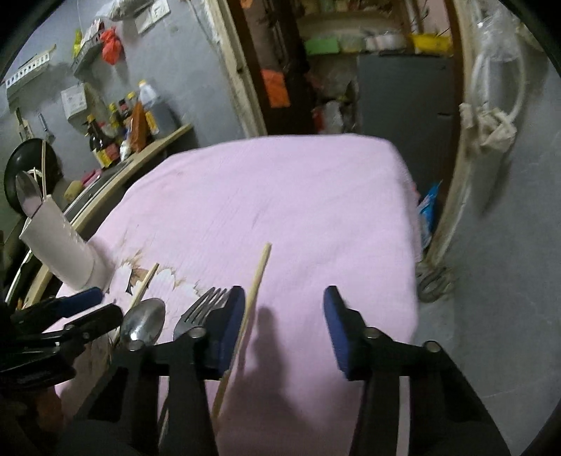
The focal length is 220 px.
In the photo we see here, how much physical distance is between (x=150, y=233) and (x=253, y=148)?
196mm

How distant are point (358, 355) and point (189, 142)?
889 mm

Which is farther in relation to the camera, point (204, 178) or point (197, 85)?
point (197, 85)

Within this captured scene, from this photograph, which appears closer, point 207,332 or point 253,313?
point 207,332

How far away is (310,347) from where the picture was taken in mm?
117

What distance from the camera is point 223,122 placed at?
2.134 ft

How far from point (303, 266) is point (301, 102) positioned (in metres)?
1.389

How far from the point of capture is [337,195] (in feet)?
0.676

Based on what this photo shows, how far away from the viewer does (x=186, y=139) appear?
0.734 m

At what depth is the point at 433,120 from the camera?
68.7 cm

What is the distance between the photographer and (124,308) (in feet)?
0.527

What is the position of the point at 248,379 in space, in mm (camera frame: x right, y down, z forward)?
(-20, 86, 109)

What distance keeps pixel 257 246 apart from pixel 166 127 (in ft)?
2.339

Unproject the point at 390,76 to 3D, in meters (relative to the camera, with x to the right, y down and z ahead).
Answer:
(0.446, -0.657, 0.619)

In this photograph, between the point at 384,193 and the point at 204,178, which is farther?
the point at 204,178

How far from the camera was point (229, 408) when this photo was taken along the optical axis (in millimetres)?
96

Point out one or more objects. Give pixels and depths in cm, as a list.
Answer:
- fork (202, 310): 14.7 cm
- spoon (144, 324): 14.0 cm

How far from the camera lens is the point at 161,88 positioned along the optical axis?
57.2cm
